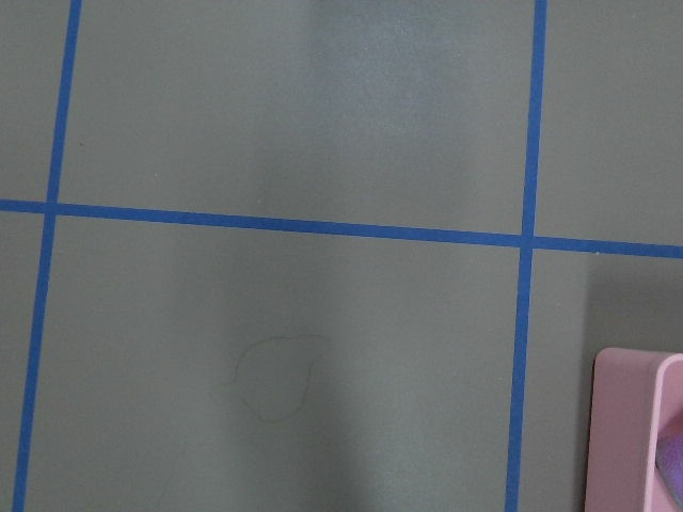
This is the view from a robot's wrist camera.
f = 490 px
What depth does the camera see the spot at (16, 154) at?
42.3 cm

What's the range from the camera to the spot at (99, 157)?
42.0 cm

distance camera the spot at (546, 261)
40.1 cm

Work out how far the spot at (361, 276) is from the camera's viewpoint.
40.6 cm

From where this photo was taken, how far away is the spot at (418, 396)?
39.9 cm

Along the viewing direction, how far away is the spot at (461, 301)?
40.2 cm

